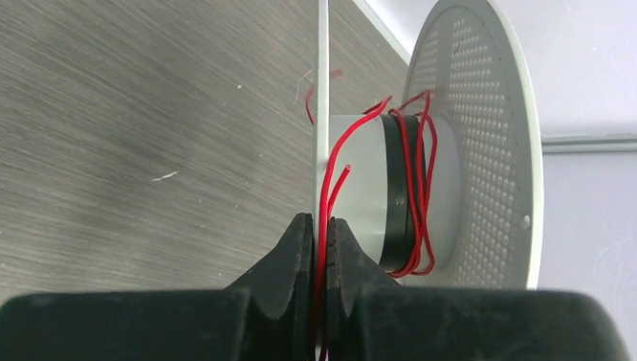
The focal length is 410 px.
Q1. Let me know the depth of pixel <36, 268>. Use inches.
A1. 11.8 inches.

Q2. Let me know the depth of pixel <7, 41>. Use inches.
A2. 11.3 inches.

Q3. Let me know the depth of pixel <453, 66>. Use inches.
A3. 7.8 inches.

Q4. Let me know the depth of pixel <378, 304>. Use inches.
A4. 1.3 inches.

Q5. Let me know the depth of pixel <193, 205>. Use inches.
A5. 15.5 inches.

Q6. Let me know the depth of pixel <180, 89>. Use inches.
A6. 15.1 inches.

